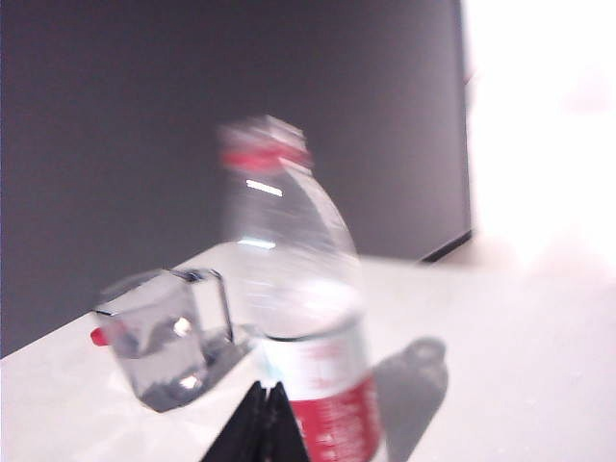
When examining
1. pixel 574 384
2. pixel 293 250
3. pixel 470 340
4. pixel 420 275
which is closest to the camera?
pixel 293 250

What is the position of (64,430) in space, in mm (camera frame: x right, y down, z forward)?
(-216, 175, 381)

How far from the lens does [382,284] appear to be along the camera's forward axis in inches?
20.89

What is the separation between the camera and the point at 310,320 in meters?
0.229

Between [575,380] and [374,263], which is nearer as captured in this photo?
[575,380]

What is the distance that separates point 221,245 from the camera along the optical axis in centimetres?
79.2

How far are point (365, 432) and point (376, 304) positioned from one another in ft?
0.782

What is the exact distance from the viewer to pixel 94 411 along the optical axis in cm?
40.0

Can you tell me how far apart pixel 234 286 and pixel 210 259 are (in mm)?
142

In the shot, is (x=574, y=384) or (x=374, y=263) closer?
(x=574, y=384)

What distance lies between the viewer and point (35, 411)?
0.415 meters

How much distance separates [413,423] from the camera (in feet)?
1.048

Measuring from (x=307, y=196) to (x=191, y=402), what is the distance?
257mm

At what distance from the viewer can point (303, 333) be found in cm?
22.7

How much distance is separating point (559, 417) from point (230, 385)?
0.264 m

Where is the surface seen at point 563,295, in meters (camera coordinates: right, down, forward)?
(0.247, 0.065, 0.435)

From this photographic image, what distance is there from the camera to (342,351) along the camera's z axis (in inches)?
9.35

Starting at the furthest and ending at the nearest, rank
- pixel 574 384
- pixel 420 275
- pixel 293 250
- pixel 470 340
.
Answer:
pixel 420 275
pixel 470 340
pixel 574 384
pixel 293 250

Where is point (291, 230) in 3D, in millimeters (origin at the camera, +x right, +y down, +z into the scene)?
(-12, 0, 225)

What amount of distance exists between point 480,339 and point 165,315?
0.275 m

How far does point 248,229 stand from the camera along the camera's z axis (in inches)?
9.14

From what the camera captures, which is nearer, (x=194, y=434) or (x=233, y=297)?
(x=194, y=434)

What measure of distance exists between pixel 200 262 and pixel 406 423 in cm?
48.9
